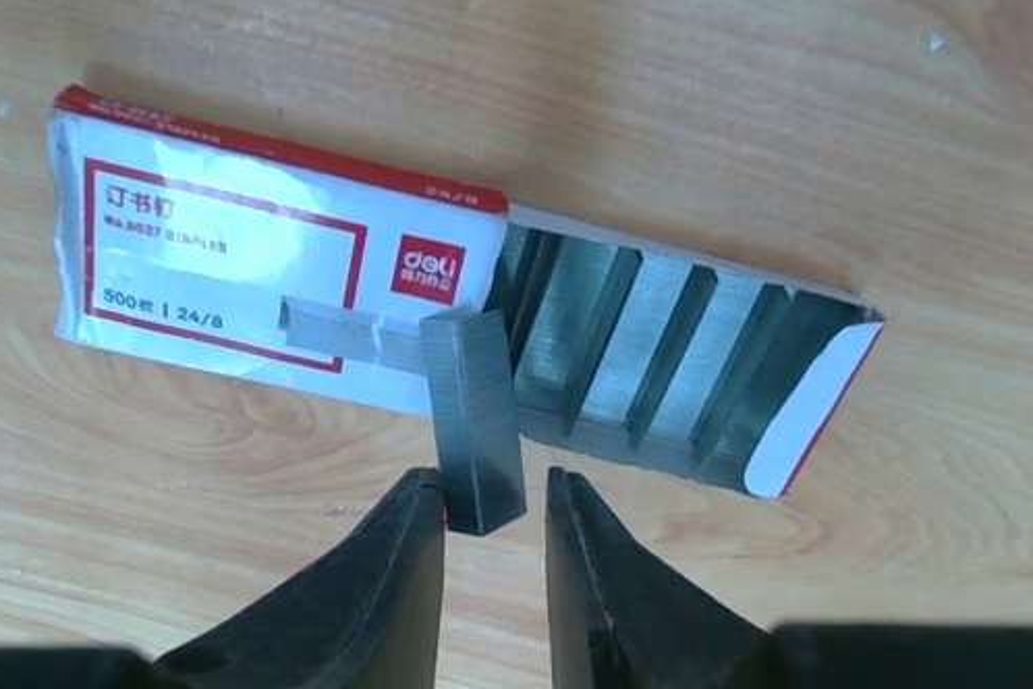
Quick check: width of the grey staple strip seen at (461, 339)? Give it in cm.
Maybe 1.4 centimeters.
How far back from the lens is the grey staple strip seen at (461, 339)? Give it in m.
About 0.141 meters from the camera.
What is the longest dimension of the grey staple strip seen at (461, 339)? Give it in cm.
Somewhere around 3.4 centimeters.
